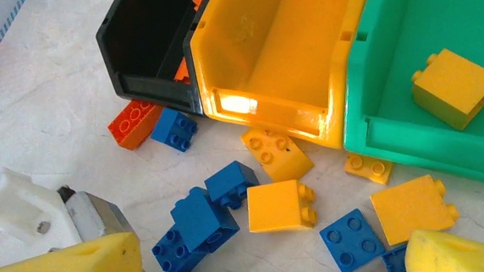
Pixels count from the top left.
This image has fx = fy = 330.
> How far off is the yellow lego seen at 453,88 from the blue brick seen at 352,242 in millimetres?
118
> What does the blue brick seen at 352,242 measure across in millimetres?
31
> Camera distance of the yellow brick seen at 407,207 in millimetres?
199
